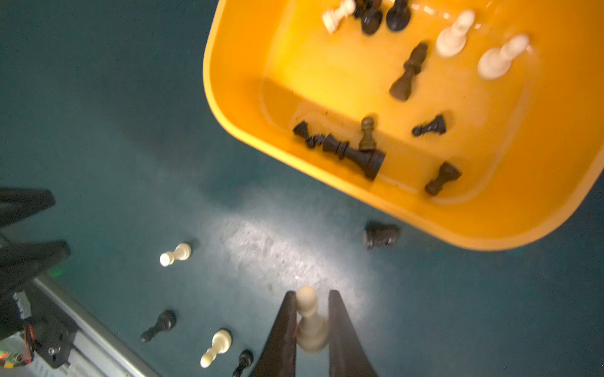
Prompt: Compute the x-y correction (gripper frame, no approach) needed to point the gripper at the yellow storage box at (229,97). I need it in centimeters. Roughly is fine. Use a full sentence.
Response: In the gripper's frame, pointing the fingers straight at the yellow storage box at (229,97) calls for a shift of 6 centimeters left and 7 centimeters up.

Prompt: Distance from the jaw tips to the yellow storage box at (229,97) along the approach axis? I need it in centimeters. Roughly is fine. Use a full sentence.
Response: Ignoring sideways offset, the yellow storage box at (229,97) is ahead of the fingertips along the tool axis by 12 centimeters.

